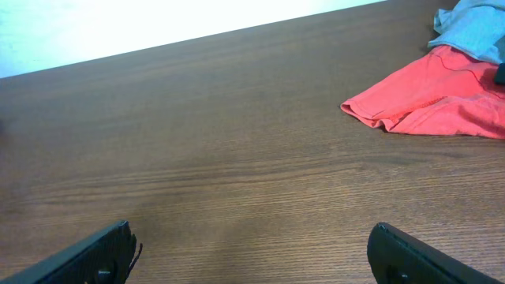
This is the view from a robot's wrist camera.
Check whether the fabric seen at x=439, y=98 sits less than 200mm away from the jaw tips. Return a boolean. False
